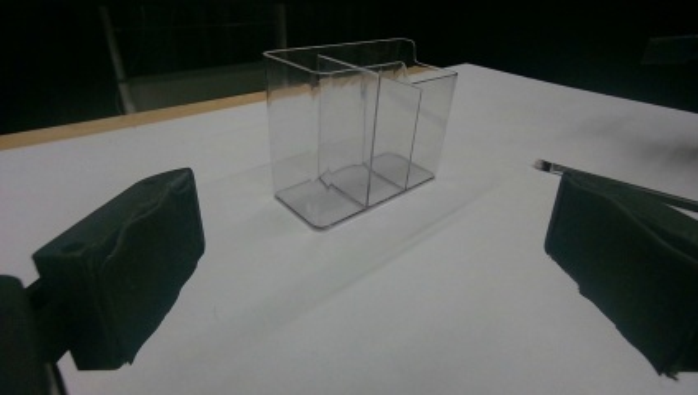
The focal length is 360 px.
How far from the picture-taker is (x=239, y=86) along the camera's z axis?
5.793 ft

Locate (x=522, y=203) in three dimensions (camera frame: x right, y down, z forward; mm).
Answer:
(134, 4, 276)

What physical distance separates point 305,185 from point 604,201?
0.174 m

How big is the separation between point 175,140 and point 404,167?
0.223 m

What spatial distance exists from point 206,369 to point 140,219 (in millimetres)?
110

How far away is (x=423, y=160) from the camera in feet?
0.913

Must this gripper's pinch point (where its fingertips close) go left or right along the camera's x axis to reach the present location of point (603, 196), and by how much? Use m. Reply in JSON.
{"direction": "right", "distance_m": 0.046}

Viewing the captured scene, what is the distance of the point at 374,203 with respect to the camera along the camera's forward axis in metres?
0.259

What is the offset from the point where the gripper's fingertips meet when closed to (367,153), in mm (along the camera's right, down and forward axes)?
(7, -23, 122)

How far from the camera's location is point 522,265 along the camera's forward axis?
21.5 centimetres

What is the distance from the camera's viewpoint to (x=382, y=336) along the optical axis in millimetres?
167

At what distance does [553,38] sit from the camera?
0.944 metres

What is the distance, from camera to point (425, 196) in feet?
0.907

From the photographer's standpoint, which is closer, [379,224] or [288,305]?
[288,305]

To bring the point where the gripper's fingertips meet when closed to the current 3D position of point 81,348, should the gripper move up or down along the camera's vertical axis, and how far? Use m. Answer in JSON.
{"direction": "down", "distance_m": 0.029}

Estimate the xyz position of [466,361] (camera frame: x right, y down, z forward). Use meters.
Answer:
(0.052, 0.073, 0.158)

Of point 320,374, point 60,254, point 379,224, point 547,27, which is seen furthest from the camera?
point 547,27

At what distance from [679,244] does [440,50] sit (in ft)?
4.656

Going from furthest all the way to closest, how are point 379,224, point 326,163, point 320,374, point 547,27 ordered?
point 547,27
point 379,224
point 326,163
point 320,374

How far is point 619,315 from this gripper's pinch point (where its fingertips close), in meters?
0.068

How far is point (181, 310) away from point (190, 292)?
0.040 feet

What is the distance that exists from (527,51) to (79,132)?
1.078 m

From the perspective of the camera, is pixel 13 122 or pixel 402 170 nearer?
pixel 402 170

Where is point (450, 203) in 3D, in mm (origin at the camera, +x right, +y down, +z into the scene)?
(76, 4, 271)

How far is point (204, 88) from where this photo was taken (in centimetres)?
166.6

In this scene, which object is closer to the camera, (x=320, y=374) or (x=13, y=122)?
(x=320, y=374)

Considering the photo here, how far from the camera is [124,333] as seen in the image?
0.198 ft
